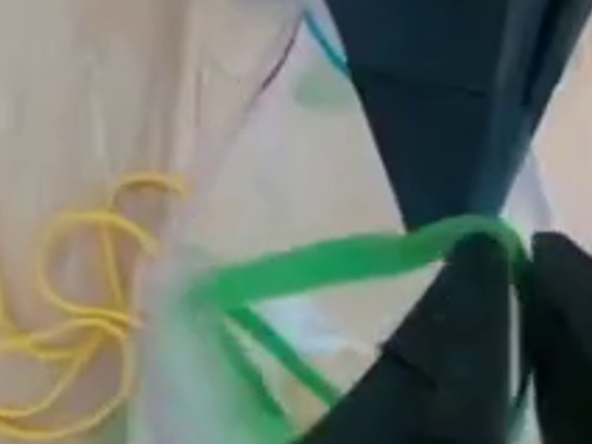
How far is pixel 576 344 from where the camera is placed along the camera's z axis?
79 mm

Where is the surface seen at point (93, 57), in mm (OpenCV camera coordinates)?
(-62, -52, 292)

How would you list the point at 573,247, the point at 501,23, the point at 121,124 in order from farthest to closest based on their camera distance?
1. the point at 121,124
2. the point at 501,23
3. the point at 573,247

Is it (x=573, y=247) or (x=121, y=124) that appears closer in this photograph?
(x=573, y=247)

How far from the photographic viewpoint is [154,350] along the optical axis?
0.266 metres

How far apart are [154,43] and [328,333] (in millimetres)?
109

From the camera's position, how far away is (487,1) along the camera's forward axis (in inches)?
5.23

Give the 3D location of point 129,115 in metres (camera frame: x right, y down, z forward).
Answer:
(-0.050, -0.033, 0.290)

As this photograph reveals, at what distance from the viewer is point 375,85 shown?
0.152 meters

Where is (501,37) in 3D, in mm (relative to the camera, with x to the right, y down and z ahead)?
(31, -28, 134)

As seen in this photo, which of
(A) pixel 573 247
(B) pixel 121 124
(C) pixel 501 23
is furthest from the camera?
(B) pixel 121 124

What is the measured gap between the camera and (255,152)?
0.997 feet

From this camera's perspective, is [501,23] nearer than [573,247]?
No

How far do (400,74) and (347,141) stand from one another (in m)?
0.173

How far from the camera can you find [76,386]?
25.5 cm

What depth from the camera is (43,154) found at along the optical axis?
27.4 cm

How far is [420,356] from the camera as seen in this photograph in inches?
2.95

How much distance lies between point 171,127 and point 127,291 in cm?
5.6

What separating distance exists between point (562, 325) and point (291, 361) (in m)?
0.202

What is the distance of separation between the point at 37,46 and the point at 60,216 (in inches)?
2.17

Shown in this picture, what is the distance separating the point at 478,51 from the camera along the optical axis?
13.8cm
